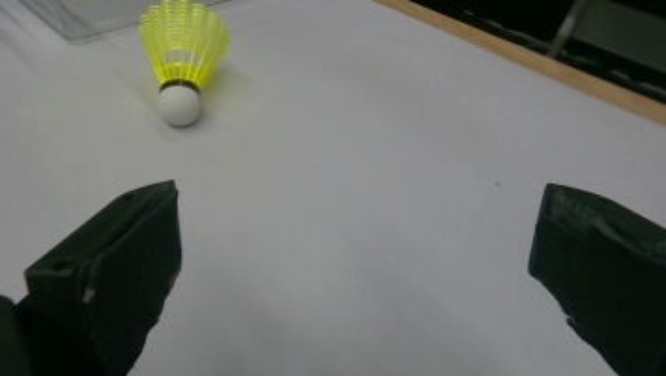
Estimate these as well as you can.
(1) closer to camera: the spot at x=304, y=60 or the spot at x=287, y=141?
Solution: the spot at x=287, y=141
(2) closer to camera: the spot at x=199, y=275 or the yellow shuttlecock at x=180, y=57?
Solution: the spot at x=199, y=275
(3) closer to camera: the spot at x=34, y=184 or the spot at x=178, y=345?
Solution: the spot at x=178, y=345
(4) closer to camera: the spot at x=143, y=253 or the spot at x=36, y=257?
Solution: the spot at x=143, y=253
(5) The spot at x=287, y=141 and the yellow shuttlecock at x=180, y=57: distance, in millimeters?
Solution: approximately 91 millimeters
